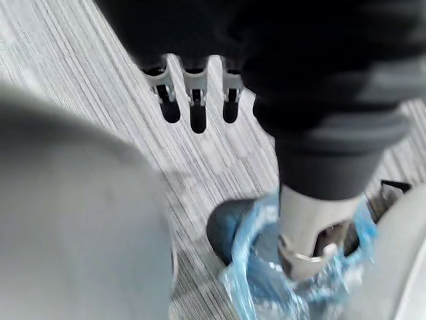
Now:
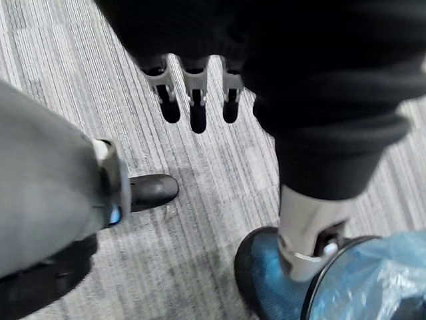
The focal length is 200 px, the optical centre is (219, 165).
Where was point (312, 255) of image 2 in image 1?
on the gripper
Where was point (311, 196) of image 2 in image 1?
on the gripper
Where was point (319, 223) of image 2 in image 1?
on the gripper
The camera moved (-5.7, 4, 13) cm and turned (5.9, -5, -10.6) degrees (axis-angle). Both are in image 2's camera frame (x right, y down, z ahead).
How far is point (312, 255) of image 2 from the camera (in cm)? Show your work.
Same point in image 1: it moves with the camera, so can't triangulate
Depth by eye ≈ 8.4 cm
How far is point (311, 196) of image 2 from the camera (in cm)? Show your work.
Same point in image 1: it moves with the camera, so can't triangulate
Depth by eye ≈ 6.4 cm
